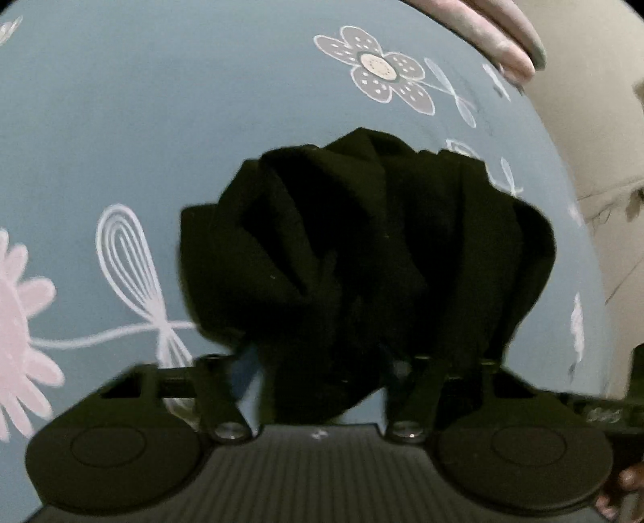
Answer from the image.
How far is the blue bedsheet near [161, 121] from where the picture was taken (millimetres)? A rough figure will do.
The blue bedsheet near [161, 121] sits about 211 millimetres away.
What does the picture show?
A crumpled dark cloth lies on a blue-grey floral surface in front of a black gripper, with folded fabric at the top right.
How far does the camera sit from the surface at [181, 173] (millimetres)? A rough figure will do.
Roughly 210 millimetres.
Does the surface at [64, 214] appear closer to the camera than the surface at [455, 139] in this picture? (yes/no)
Yes.
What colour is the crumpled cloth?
The crumpled cloth is very dark, close to black.
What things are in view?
In view are a crumpled dark cloth, a blue-grey floral sheet, folded pinkish fabric, a black gripper, part of a hand and a pale floor.
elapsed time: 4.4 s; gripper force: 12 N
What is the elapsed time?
The elapsed time is 4.4 s.
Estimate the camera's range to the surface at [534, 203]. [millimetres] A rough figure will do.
It's roughly 437 millimetres from the lens.
